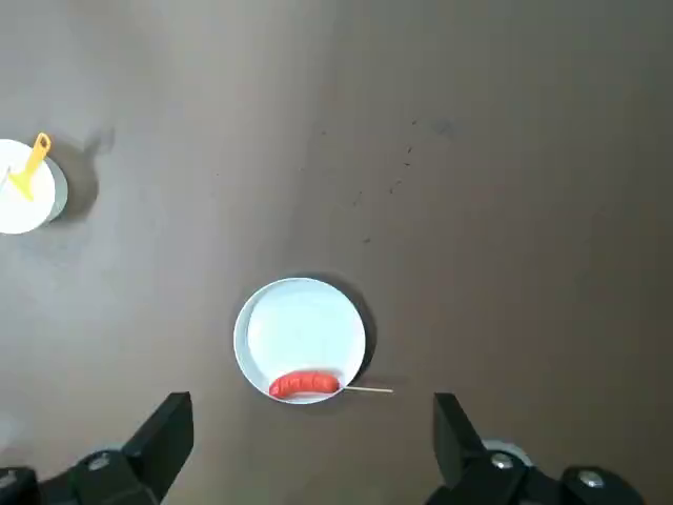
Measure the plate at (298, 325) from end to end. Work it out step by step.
Actual size ~ 18.4 cm
Endpoints: (233, 340), (365, 340)
Size in pixels = 365 - 233 = 132 px
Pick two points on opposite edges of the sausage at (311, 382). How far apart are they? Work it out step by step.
Actual size ~ 9.3 cm
Endpoints: (271, 387), (336, 379)
Size in pixels = sqrt((336 - 271)**2 + (387 - 379)**2) = 65 px
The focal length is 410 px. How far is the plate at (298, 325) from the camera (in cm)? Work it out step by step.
Distance from the camera = focal length * actual size / size in pixels = 410 * 18.4 / 132 = 57.2 cm
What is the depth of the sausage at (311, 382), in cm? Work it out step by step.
Distance from the camera = focal length * actual size / size in pixels = 410 * 9.3 / 65 = 58.7 cm
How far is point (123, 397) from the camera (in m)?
0.598
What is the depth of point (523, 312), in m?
0.577
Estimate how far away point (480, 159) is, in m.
0.551
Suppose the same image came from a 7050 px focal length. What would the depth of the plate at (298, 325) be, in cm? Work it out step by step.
Distance from the camera = focal length * actual size / size in pixels = 7050 * 18.4 / 132 = 982.7 cm
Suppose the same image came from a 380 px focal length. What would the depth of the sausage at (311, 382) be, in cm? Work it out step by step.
Distance from the camera = focal length * actual size / size in pixels = 380 * 9.3 / 65 = 54.4 cm
